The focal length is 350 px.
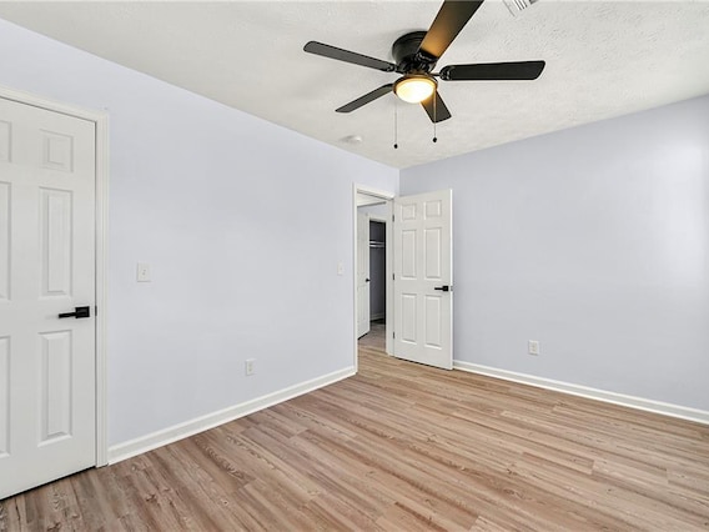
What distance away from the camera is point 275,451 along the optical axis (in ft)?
7.46

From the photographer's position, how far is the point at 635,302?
121 inches

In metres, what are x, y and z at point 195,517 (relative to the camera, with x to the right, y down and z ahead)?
(-0.79, 1.24, 1.66)

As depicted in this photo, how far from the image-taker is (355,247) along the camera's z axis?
13.0 feet

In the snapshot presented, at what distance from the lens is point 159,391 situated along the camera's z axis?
2.32 m

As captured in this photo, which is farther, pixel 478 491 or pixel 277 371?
pixel 277 371

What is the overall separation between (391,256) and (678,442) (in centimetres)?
305

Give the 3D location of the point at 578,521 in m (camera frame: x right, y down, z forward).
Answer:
(1.08, 1.23, 1.73)

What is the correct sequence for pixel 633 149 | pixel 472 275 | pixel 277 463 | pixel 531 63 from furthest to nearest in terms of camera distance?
pixel 472 275
pixel 633 149
pixel 277 463
pixel 531 63

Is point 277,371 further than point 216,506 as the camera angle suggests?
Yes

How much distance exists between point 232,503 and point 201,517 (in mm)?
158

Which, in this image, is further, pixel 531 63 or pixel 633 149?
pixel 633 149

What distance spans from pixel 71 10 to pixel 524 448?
3659 mm

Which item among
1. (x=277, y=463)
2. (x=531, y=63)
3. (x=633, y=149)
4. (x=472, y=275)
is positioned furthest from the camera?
(x=472, y=275)

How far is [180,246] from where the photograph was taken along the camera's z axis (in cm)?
244

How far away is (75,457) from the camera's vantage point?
1953 mm

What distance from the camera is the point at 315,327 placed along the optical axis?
3.50 meters

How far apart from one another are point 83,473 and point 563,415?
11.3ft

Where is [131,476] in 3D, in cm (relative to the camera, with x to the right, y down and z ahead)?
(-131, 123, 196)

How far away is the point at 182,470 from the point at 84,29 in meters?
2.57

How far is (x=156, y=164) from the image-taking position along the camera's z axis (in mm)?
2324

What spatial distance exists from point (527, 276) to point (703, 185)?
144cm

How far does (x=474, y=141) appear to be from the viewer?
3664 millimetres
